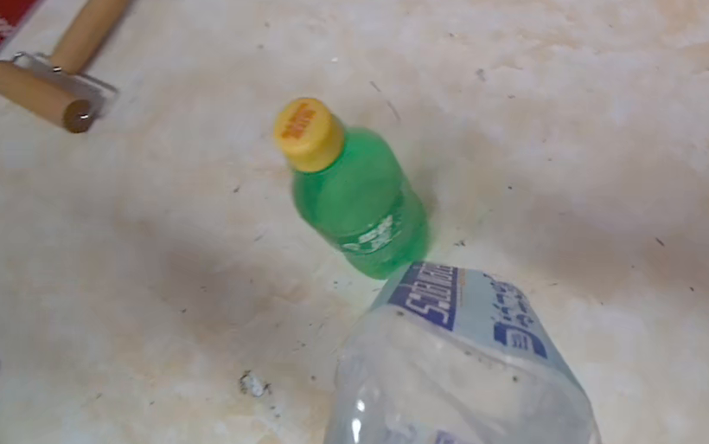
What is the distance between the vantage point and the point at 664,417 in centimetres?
32.5

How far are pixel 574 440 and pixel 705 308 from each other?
30.2 centimetres

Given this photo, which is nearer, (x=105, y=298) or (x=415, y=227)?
(x=415, y=227)

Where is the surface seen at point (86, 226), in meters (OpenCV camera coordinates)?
(-0.212, 0.002, 0.518)

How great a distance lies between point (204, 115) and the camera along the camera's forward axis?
0.52 m

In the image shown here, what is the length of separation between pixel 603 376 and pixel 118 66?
1.593 feet

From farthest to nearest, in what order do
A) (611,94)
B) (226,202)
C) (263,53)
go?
(263,53), (226,202), (611,94)

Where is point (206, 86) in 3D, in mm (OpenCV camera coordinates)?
(-123, -110, 531)

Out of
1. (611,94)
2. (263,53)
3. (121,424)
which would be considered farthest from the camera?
(263,53)

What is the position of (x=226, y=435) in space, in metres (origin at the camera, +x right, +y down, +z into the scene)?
(-0.081, 0.133, 0.415)

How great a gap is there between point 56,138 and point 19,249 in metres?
0.10

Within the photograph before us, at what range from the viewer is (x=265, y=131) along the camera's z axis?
49.4cm

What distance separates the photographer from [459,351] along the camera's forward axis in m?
0.11

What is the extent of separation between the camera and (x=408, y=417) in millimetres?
97

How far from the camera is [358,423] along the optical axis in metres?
0.10

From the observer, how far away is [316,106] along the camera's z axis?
0.935 feet

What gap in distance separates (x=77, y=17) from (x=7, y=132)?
0.12 m

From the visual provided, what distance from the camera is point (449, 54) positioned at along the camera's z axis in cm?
46.3

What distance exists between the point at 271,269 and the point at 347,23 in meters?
0.21

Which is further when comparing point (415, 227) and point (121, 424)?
point (121, 424)

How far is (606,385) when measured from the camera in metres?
0.34

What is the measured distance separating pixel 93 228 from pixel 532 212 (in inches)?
13.88

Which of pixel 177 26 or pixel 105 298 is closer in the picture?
pixel 105 298
